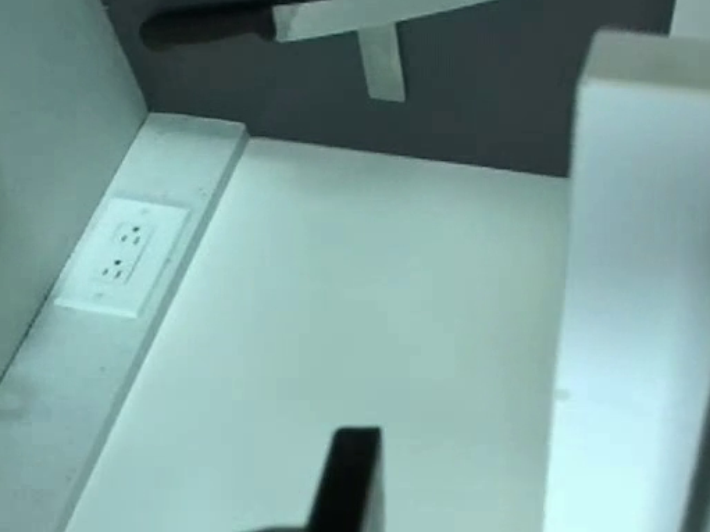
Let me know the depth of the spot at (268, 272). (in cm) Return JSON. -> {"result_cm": 92.6}
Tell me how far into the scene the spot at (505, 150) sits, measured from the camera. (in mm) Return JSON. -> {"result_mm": 937}
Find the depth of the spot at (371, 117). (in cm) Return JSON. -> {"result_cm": 95.3}
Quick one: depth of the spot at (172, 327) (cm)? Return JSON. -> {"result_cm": 90.6}
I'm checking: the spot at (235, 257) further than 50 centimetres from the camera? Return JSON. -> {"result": true}
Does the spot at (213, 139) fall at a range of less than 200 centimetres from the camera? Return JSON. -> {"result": true}
